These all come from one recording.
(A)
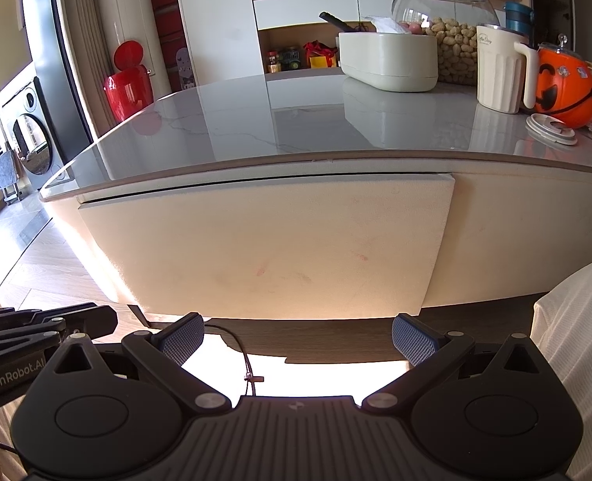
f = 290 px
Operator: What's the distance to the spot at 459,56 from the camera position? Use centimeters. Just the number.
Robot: 44.0
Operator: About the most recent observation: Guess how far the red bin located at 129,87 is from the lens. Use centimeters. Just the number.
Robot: 124.0
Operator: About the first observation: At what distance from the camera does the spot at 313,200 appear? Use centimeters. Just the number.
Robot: 29.0
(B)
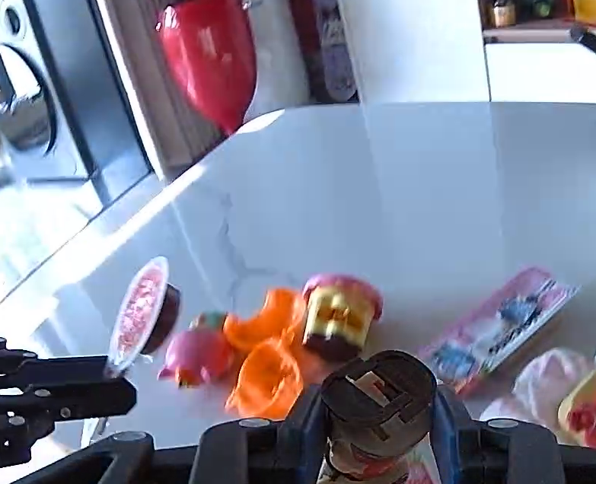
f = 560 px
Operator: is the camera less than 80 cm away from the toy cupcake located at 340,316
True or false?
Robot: true
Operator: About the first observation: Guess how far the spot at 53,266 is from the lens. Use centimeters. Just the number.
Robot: 87.1
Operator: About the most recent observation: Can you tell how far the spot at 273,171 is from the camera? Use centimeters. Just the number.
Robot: 70.3
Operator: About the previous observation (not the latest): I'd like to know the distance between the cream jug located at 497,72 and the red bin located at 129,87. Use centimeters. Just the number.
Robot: 162.0
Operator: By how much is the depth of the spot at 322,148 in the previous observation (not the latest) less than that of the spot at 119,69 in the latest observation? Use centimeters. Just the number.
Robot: 145.5
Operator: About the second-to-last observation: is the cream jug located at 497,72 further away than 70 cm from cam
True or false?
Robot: false
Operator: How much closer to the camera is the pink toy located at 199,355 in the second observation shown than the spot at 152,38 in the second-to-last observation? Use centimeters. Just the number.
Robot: 95.4
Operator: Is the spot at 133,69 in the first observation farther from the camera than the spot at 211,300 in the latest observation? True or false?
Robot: true
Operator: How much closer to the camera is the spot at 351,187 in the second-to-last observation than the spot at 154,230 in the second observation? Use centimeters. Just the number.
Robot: 38.9
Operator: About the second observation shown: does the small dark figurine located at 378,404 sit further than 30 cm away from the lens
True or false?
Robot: false
